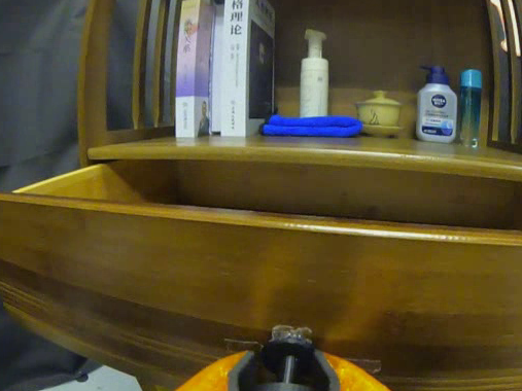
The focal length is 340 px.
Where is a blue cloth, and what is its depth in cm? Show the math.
Pixel: (285, 126)
Edges: (263, 125), (360, 127)
Size in the image = √((360 − 263)² + (127 − 125)²) = 97 px
Real size ≈ 13.3 cm
Distance from the camera = focal length × real size / size in the image = 340 × 13.3 / 97 = 46.6 cm
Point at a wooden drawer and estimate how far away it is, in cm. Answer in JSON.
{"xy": [486, 282], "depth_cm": 11.7}
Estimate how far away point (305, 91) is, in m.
0.482
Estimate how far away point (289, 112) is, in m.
0.584
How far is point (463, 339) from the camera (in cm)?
12.9
